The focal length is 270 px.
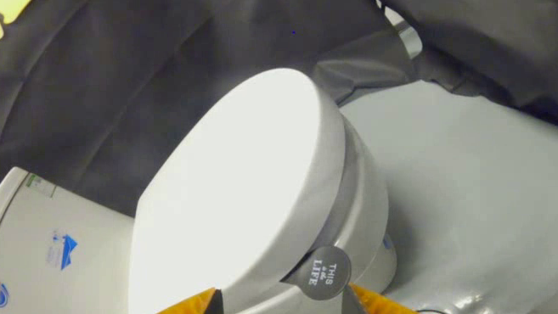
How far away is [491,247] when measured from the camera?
31.4cm

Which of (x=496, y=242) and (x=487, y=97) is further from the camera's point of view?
(x=487, y=97)

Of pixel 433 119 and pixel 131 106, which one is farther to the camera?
pixel 131 106

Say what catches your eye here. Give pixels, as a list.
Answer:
- bowl (365, 214)
- toilet lid (233, 188)

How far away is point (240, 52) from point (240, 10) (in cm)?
18.0

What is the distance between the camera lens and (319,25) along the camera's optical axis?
0.847 m

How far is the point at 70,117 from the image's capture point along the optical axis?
76.8 cm

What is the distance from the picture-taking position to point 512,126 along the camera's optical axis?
41.6 centimetres

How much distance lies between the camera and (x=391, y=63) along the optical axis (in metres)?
0.866

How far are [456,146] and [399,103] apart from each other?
0.819ft

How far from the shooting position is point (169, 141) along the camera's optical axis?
1.003 metres

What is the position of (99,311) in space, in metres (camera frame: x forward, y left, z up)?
(0.316, 0.314, -0.293)

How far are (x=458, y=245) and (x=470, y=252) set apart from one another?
0.027 m

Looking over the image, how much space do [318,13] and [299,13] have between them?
0.066 meters

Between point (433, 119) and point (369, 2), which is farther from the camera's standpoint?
point (369, 2)

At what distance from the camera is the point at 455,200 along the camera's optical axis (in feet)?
1.371

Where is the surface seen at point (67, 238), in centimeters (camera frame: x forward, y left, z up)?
(38.5, 41.1, -16.4)

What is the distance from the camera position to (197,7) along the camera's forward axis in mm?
754
